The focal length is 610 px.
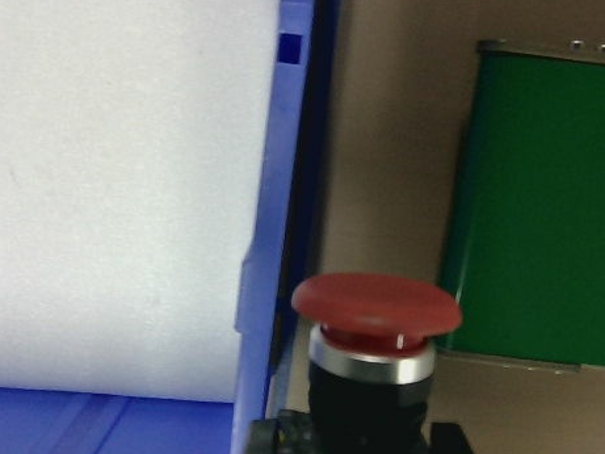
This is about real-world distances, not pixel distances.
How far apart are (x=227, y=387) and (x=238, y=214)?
10.3 centimetres

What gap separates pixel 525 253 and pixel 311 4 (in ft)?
0.554

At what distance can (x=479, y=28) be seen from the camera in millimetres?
350

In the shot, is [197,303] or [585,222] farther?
[197,303]

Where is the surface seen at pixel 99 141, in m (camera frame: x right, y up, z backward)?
(-0.110, 0.046, -0.333)

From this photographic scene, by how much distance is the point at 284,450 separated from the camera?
140mm

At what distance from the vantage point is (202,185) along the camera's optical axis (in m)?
0.336

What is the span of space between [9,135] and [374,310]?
0.276 meters

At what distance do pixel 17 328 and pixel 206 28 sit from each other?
0.661ft

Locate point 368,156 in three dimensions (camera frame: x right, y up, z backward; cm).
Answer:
(3.9, 4.2, -36.5)

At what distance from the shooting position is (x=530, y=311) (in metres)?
0.312

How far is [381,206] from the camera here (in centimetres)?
37.1

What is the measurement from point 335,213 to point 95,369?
6.67 inches

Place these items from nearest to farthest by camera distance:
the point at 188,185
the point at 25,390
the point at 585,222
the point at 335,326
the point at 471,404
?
1. the point at 335,326
2. the point at 585,222
3. the point at 188,185
4. the point at 25,390
5. the point at 471,404

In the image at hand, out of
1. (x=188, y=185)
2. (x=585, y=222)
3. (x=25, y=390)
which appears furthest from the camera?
(x=25, y=390)

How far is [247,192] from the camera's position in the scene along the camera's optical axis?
33.7 centimetres

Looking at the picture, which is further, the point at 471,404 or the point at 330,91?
the point at 471,404

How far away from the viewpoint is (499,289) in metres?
0.309

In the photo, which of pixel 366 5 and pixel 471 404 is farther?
pixel 471 404

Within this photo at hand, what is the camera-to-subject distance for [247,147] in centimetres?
33.2

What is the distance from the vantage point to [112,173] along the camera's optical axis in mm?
336

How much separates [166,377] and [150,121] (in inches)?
5.81

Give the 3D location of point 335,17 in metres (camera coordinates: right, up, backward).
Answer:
(0.019, 0.120, -0.350)
